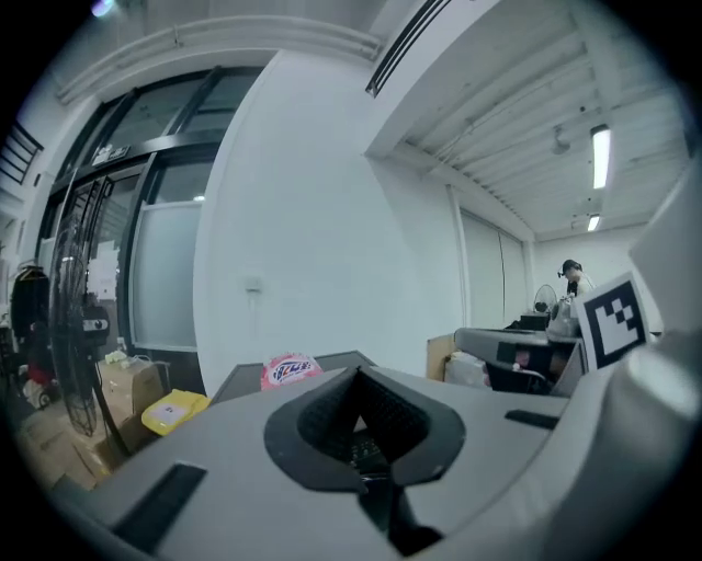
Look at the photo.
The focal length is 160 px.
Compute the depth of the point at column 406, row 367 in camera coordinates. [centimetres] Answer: Maybe 124.6 centimetres.
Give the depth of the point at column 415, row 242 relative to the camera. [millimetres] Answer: Estimated at 1357 millimetres.
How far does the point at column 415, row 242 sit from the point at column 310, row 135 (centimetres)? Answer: The distance is about 126.4 centimetres.
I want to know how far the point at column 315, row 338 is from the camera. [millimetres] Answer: It's roughly 1004 millimetres from the lens.
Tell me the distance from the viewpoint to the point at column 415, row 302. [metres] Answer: Depth: 1.311 metres.
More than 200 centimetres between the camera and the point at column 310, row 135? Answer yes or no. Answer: no
